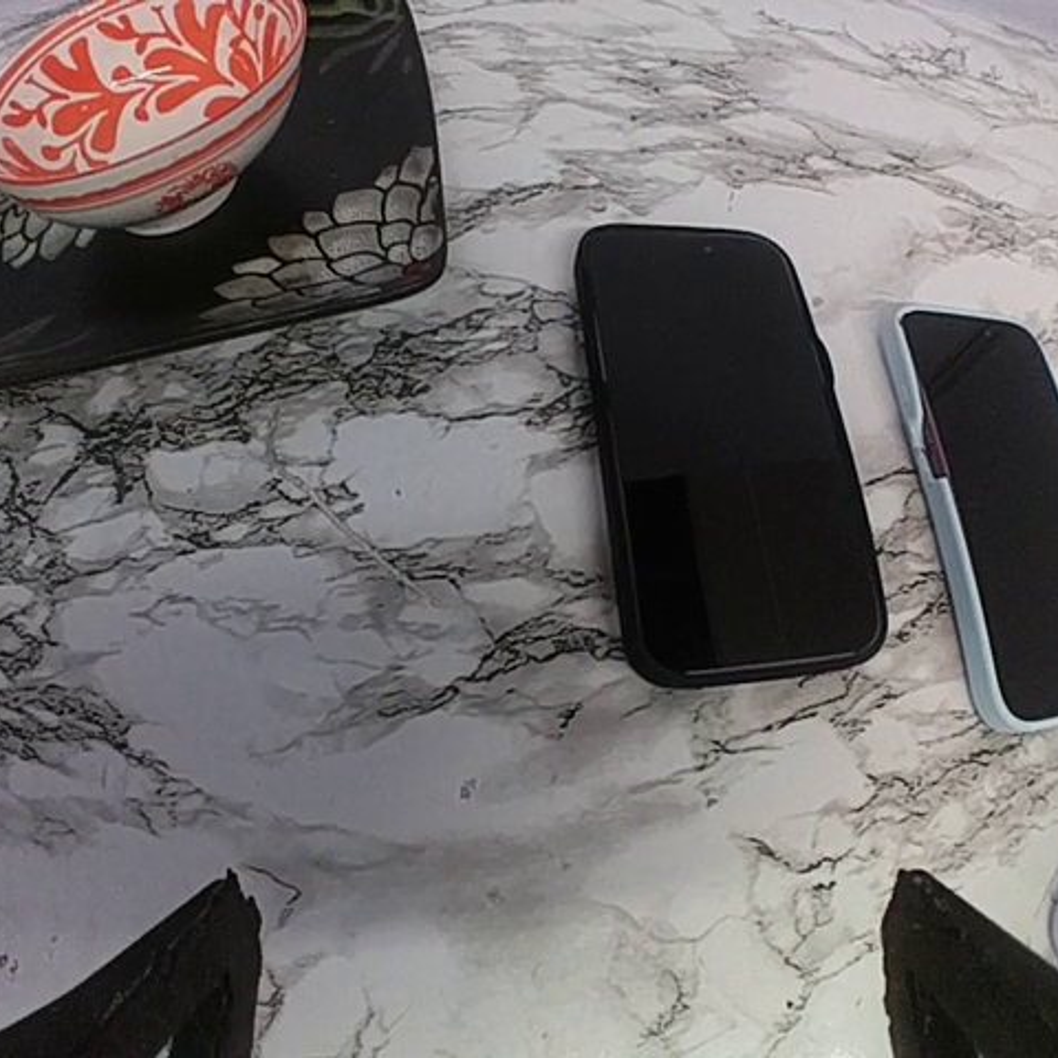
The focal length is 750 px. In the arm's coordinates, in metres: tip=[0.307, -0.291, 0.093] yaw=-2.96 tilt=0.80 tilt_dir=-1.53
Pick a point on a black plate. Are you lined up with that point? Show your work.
Black plate: pixel (331, 225)
Where the gripper would land, going straight down: (522, 878)
Error right in the picture ≈ -0.066 m
Error up in the picture ≈ 0.192 m
Picture right, in the arm's axes = (cos(yaw), sin(yaw)) = (cos(-2.96), sin(-2.96)) = (-0.984, -0.181)
Picture up, in the arm's axes = (-sin(yaw), cos(yaw)) = (0.181, -0.984)
Move = error right × picture right + error up × picture up = -0.066 × (-0.984, -0.181) + 0.192 × (0.181, -0.984) = (0.100, -0.177) m
Target = tip + move = (0.307, -0.291) + (0.100, -0.177) = (0.407, -0.468) m
Distance to move = √(0.100² + (-0.177)²) = 0.203 m
Lined up (within 0.02 m)? 0.203 ≥ 0.02, so no
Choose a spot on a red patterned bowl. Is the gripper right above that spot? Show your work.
Red patterned bowl: pixel (124, 122)
Where the gripper would land, going straight down: (522, 878)
Error right in the picture ≈ -0.154 m
Error up in the picture ≈ 0.237 m
Picture right, in the arm's axes = (cos(yaw), sin(yaw)) = (cos(-2.96), sin(-2.96)) = (-0.984, -0.181)
Picture up, in the arm's axes = (-sin(yaw), cos(yaw)) = (0.181, -0.984)
Move = error right × picture right + error up × picture up = -0.154 × (-0.984, -0.181) + 0.237 × (0.181, -0.984) = (0.194, -0.205) m
Target = tip + move = (0.307, -0.291) + (0.194, -0.205) = (0.501, -0.496) m
Distance to move = √(0.194² + (-0.205)²) = 0.282 m
Lined up (within 0.02 m)? 0.282 ≥ 0.02, so no
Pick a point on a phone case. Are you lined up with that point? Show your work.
Phone case: pixel (981, 677)
Where the gripper would land, going straight down: (522, 878)
Error right in the picture ≈ 0.135 m
Error up in the picture ≈ 0.047 m
Picture right, in the arm's axes = (cos(yaw), sin(yaw)) = (cos(-2.96), sin(-2.96)) = (-0.984, -0.181)
Picture up, in the arm's axes = (-sin(yaw), cos(yaw)) = (0.181, -0.984)
Move = error right × picture right + error up × picture up = 0.135 × (-0.984, -0.181) + 0.047 × (0.181, -0.984) = (-0.124, -0.071) m
Target = tip + move = (0.307, -0.291) + (-0.124, -0.071) = (0.183, -0.362) m
Distance to move = √((-0.124)² + (-0.071)²) = 0.143 m
Lined up (within 0.02 m)? 0.143 ≥ 0.02, so no
